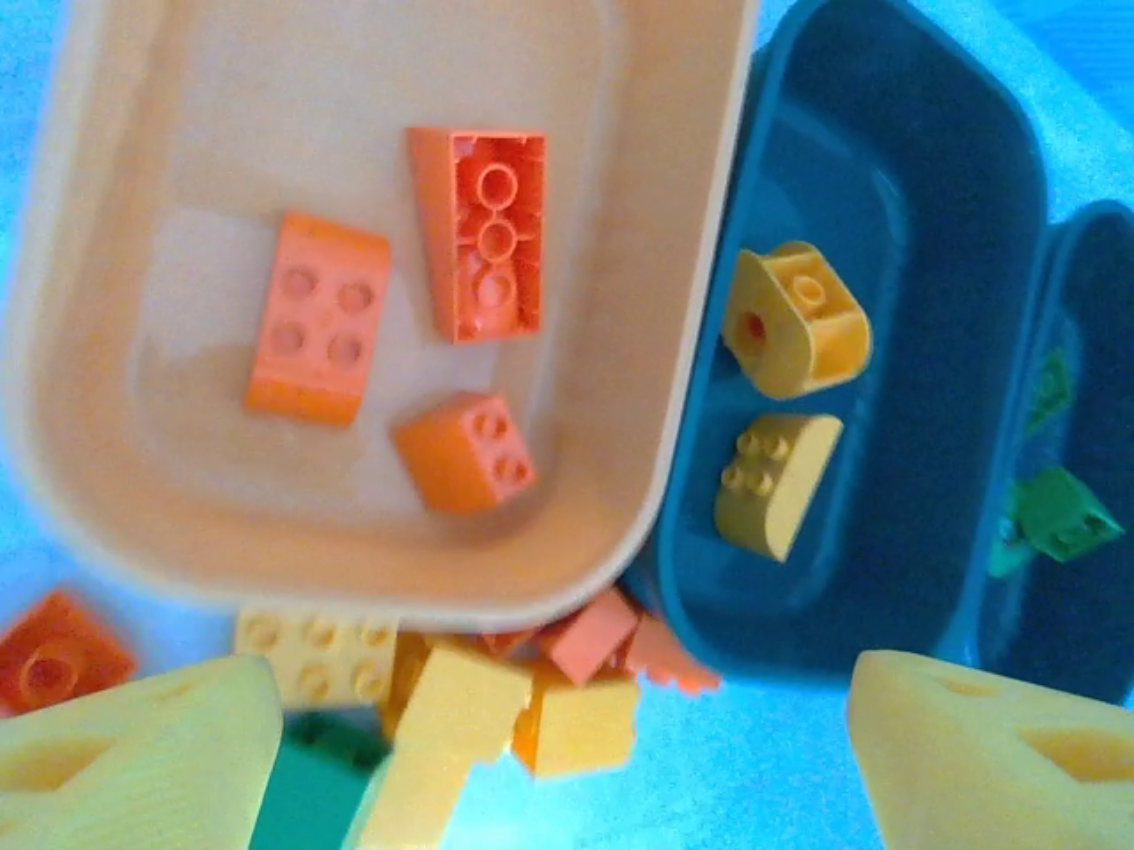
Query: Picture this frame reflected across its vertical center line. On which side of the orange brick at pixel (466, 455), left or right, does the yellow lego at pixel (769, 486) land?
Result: Left.
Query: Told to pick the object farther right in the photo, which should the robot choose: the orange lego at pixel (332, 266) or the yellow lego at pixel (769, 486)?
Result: The yellow lego.
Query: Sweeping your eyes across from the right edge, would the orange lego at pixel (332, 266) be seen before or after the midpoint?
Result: After.
